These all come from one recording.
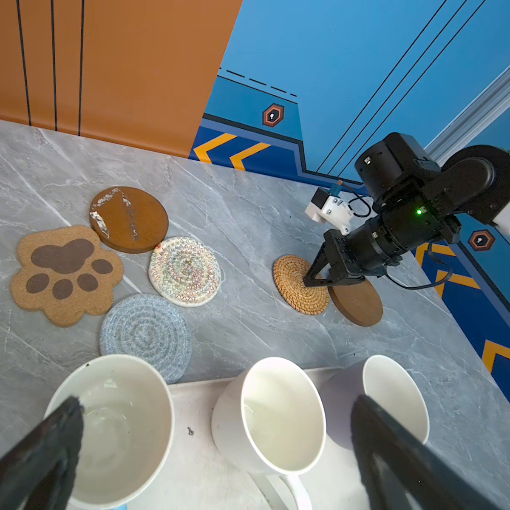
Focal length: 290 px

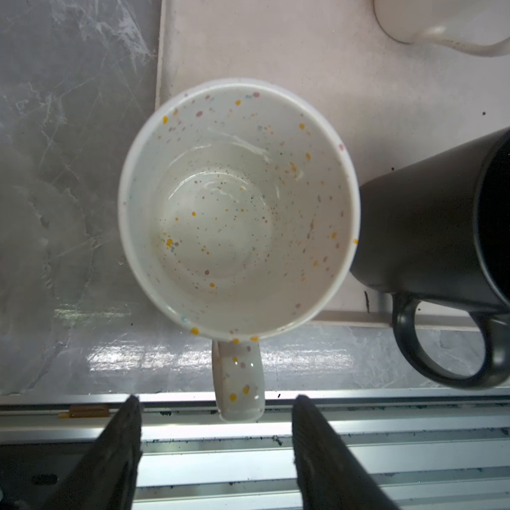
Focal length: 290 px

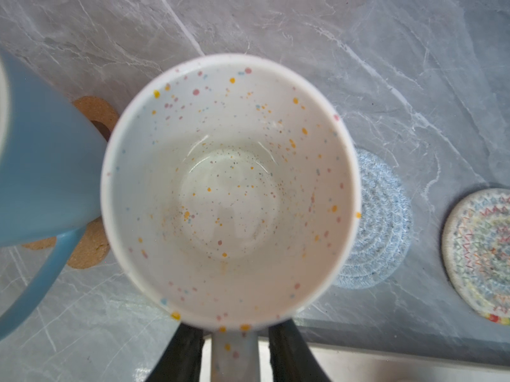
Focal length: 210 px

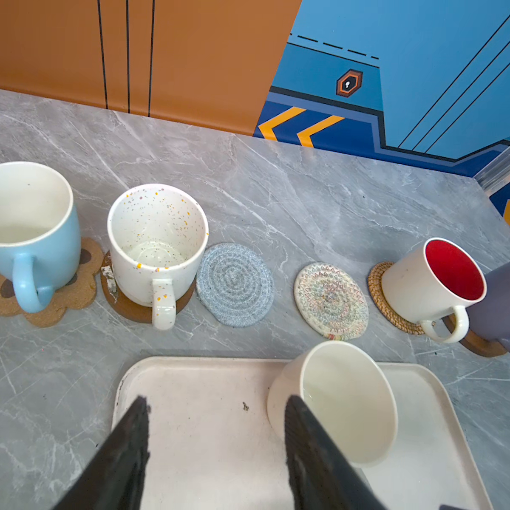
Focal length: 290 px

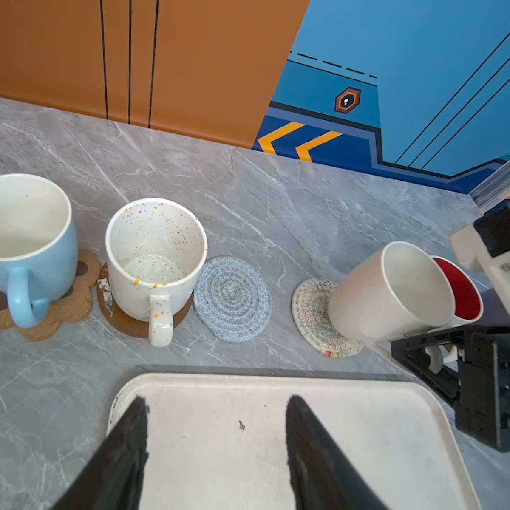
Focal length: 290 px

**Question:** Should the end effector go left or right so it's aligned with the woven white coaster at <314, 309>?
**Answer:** Right

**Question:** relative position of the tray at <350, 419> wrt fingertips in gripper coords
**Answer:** Right 0.151 m / down 0.214 m / forward 0.143 m

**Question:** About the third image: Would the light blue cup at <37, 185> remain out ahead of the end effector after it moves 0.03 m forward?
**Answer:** No

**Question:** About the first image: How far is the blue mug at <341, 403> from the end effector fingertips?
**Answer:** 0.294 m

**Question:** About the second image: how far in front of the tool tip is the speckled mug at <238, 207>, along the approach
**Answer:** 0.124 m

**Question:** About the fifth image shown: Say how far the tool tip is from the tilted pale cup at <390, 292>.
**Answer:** 0.226 m

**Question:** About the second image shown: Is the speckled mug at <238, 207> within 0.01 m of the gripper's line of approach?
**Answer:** No

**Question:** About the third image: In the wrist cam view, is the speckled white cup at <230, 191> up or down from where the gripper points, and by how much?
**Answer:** Up 0.015 m

